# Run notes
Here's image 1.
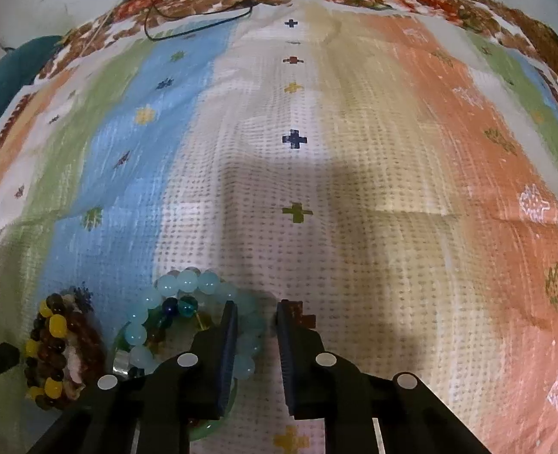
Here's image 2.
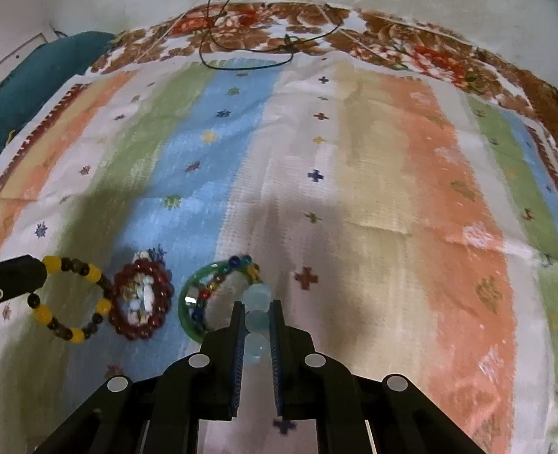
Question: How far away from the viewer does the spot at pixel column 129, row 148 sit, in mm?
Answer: 318

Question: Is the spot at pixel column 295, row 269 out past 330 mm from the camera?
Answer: No

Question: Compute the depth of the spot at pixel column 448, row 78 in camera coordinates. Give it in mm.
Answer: 450

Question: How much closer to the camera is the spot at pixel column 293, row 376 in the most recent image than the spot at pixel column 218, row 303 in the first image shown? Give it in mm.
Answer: 45

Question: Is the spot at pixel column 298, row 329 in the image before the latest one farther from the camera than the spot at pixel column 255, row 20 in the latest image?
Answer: No

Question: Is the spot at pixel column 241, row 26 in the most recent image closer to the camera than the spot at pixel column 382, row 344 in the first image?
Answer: No

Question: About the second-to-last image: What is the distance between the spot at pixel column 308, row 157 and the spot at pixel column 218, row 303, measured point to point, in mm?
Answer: 101

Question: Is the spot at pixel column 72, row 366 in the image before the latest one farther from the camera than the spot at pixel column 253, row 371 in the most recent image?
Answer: No

